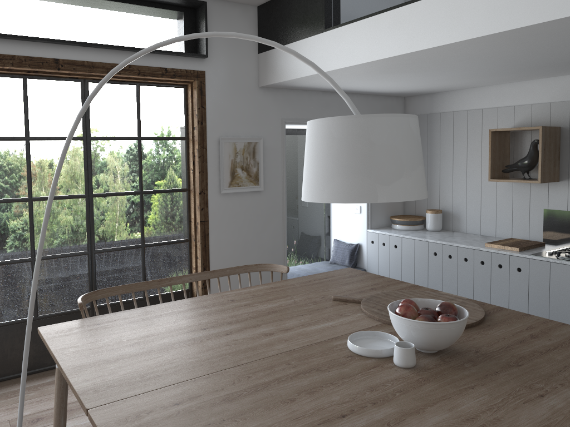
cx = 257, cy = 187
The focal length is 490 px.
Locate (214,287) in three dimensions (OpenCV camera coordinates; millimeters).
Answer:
(-355, 856, 4184)

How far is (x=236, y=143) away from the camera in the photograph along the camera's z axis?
4210 millimetres

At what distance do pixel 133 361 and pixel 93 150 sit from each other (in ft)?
7.05

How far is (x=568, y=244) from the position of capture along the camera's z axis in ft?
13.2

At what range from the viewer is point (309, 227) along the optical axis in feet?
18.0

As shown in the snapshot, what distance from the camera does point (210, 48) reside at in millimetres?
4054

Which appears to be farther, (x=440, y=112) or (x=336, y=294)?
(x=440, y=112)

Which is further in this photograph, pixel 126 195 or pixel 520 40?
pixel 126 195

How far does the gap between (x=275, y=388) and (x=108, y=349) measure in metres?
0.78

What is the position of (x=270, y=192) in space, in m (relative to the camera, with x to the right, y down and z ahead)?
(0.13, 0.05, 4.45)

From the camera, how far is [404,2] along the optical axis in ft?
9.70

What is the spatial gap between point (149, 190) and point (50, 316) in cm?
119

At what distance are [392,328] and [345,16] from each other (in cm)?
223

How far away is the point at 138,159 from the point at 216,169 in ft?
2.12

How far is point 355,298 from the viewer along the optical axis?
266cm

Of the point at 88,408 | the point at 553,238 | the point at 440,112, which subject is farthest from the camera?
the point at 440,112

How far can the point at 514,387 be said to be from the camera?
1.68 m

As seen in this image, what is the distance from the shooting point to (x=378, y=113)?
16.9 feet

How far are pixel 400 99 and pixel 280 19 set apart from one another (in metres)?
1.94

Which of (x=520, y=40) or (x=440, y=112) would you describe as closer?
(x=520, y=40)

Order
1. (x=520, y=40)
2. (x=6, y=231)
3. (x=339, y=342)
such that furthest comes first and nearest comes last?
(x=6, y=231) → (x=520, y=40) → (x=339, y=342)

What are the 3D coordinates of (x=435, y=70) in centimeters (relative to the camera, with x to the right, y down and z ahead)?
(132, -86, 364)

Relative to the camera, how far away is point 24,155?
11.4 ft
